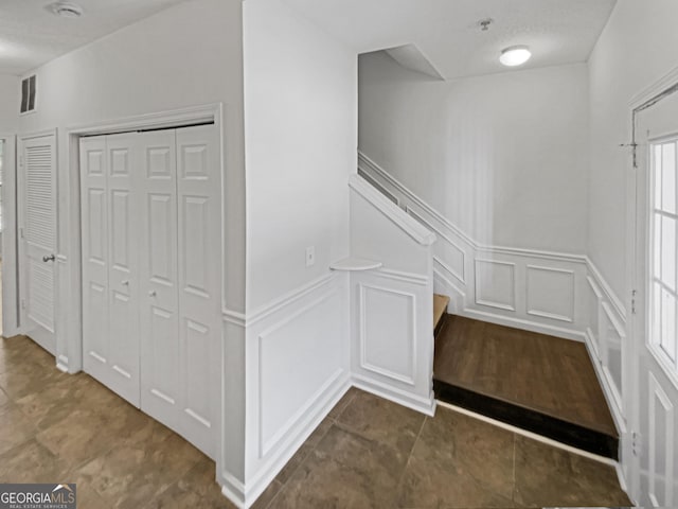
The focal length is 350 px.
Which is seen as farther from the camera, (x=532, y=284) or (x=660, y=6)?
(x=532, y=284)

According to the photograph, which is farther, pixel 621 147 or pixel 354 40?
pixel 354 40

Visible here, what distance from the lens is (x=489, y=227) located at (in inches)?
133

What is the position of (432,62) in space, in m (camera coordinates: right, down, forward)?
(0.77, -1.58, 2.86)

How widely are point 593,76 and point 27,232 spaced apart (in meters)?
4.97

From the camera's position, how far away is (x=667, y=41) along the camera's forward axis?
129 cm

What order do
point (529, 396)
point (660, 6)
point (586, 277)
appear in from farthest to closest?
point (586, 277)
point (529, 396)
point (660, 6)

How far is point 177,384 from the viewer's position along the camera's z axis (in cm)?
208

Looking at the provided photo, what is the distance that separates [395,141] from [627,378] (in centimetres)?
280

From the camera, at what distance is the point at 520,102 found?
10.2 feet

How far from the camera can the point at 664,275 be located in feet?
4.72

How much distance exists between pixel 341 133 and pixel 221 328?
154cm

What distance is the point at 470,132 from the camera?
334 cm

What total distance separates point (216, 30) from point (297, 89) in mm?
484

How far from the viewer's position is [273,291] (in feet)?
6.08

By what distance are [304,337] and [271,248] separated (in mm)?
663

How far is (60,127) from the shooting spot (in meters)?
2.62

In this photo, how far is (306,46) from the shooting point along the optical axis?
79.4 inches

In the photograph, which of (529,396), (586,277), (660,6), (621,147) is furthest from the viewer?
(586,277)

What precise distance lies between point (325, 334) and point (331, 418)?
21.7 inches

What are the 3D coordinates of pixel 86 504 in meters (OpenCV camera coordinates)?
(-1.22, 1.20, 1.68)

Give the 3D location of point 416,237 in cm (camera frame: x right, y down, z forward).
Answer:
(53, -12, 236)

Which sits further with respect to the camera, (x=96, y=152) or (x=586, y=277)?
(x=586, y=277)
